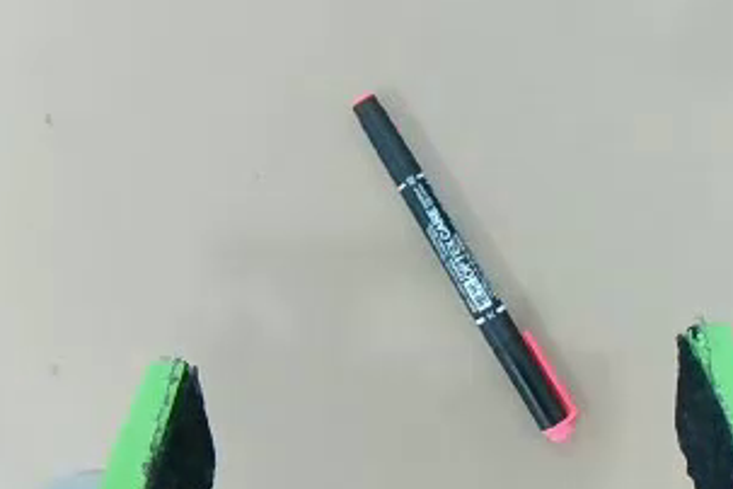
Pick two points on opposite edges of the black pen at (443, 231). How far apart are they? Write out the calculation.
Real size ≈ 13.1 cm
Edges: (363, 100), (568, 435)
Size in the image = √((568 - 363)² + (435 - 100)²) = 393 px
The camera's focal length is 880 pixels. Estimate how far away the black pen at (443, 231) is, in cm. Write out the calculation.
Depth = focal length · real size / size in the image = 880 · 13.1 / 393 = 29.3 cm
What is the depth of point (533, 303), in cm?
28.8
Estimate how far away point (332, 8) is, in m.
0.307
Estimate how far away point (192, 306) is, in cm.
30.7
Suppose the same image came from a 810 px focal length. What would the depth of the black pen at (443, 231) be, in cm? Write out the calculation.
Depth = focal length · real size / size in the image = 810 · 13.1 / 393 = 27.0 cm
